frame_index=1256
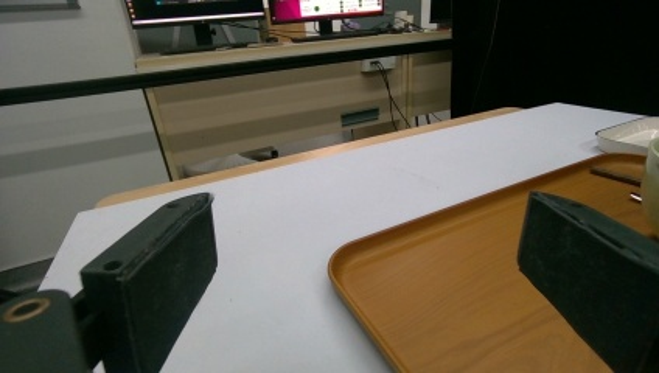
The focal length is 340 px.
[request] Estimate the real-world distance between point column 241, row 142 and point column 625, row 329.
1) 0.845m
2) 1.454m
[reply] 2
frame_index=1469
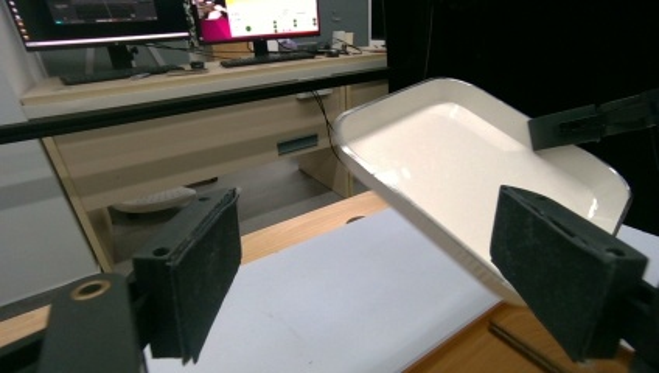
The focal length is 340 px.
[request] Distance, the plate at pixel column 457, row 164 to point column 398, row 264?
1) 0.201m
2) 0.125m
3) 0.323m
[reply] 1
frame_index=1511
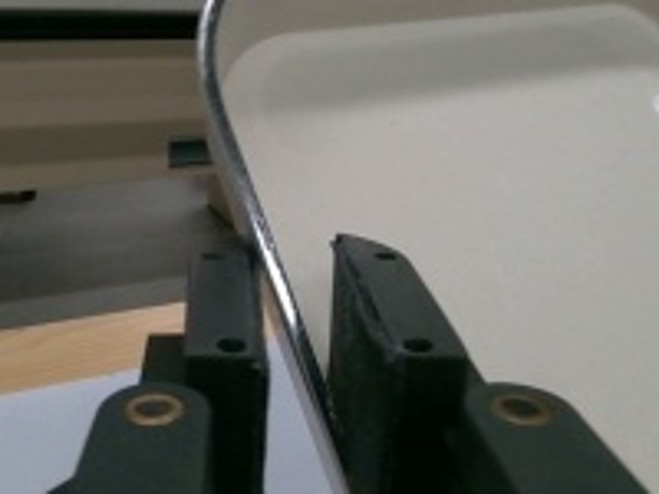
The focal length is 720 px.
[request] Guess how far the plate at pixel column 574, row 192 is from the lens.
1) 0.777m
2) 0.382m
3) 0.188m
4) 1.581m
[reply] 3
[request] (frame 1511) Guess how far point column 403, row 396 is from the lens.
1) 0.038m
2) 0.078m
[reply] 2
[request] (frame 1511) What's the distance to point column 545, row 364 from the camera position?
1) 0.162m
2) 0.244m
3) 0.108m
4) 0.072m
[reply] 1
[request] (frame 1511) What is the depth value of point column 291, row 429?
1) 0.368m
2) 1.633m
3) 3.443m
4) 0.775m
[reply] 1
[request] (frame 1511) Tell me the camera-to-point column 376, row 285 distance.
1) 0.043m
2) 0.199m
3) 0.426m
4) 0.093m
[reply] 4
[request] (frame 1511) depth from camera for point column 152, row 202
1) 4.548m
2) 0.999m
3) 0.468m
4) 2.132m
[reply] 4
